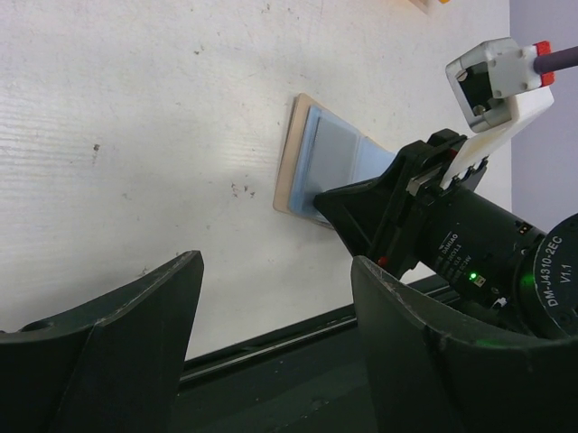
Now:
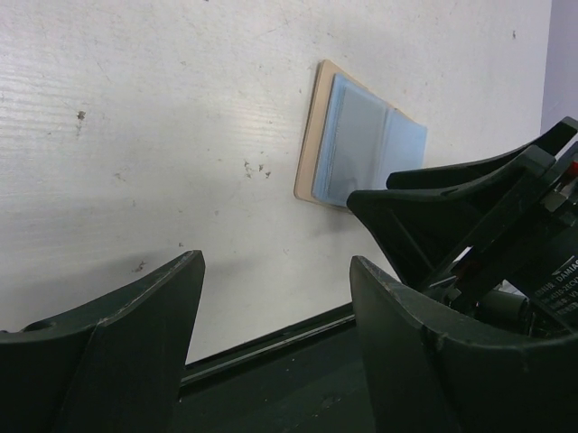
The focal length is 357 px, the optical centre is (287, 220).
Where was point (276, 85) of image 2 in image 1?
[257, 119]
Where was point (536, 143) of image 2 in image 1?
moved
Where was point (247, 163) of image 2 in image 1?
[233, 185]
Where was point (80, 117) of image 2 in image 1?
[96, 149]
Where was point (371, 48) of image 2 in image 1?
[341, 85]
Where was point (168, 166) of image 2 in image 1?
[166, 187]
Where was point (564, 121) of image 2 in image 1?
moved
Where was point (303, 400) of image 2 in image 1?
[293, 402]
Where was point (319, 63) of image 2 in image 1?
[295, 97]
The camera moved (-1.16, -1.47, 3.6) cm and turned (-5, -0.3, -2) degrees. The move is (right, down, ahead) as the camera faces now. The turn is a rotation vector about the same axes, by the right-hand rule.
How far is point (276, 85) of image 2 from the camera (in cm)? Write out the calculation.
Same point in image 1: (257, 119)
Lens distortion: small
Without the rotation = (257, 119) rotated by (5, 0.3, 2) degrees = (262, 83)
Parallax in x = 262 - 276 = -14 px
Pixels from centre = 262 - 287 = -25 px
Depth = (focal length * move right - pixels from centre * move ahead) / parallax = (357 * (-1.16) - (-25) * 3.6) / (-14) = (-414.12 - (-90)) / (-14) = -324.12 / (-14) = 23.2 cm
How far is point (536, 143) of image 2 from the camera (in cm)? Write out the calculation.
Same point in image 1: it moved, so can't triangulate
Depth: about 20.3 cm
